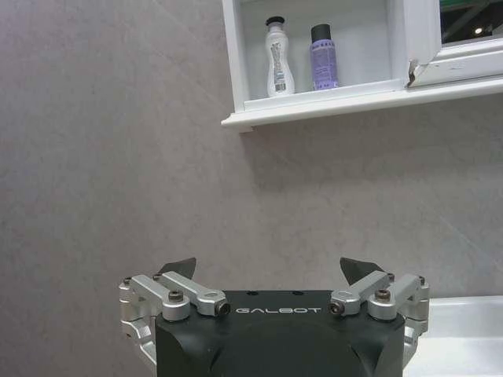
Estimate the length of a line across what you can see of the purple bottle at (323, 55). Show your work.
Physical span ≈ 4.1 cm
Opposite edges: (311, 57), (334, 55)
Span in pixels = √((334 - 311)² + (57 - 55)²) = 23 px
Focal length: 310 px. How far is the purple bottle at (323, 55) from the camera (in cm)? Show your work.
Depth = focal length × physical span / span in pixels = 310 × 4.1 / 23 = 55.3 cm
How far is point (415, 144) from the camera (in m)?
0.58
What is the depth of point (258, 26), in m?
0.60
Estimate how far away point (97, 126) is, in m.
0.70
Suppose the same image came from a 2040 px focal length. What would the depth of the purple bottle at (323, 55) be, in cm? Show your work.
Depth = focal length × physical span / span in pixels = 2040 × 4.1 / 23 = 363.7 cm
